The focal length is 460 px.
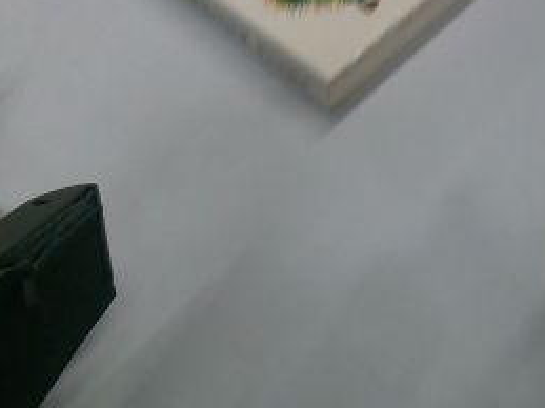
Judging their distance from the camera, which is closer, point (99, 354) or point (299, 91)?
point (99, 354)

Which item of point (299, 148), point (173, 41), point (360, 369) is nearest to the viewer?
point (360, 369)

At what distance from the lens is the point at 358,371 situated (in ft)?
0.387

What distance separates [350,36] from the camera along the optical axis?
15.9cm

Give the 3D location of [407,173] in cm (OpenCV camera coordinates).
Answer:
(4.2, -1.0, 14.1)

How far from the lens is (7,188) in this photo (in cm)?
15.0

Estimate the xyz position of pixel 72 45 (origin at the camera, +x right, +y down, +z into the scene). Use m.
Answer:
(-0.073, -0.059, 0.174)

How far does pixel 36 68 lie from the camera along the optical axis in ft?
0.560

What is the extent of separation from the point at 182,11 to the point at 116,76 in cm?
3.7

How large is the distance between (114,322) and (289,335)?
0.159 feet

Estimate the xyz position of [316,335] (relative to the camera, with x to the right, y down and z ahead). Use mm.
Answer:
(12, 36, 123)

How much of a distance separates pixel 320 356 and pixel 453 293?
0.134 ft

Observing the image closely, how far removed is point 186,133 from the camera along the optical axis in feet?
0.503

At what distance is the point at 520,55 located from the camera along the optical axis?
156 mm

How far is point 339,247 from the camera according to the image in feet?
0.435

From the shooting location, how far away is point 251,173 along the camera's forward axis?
0.476 ft

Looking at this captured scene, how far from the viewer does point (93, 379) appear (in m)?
0.123

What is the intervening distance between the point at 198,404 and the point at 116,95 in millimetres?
105

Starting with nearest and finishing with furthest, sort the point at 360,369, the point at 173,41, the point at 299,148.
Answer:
1. the point at 360,369
2. the point at 299,148
3. the point at 173,41

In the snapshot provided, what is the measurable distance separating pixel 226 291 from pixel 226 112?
0.200 feet

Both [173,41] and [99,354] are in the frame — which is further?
[173,41]

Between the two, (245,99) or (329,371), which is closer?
(329,371)

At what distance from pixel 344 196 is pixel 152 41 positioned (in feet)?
0.306
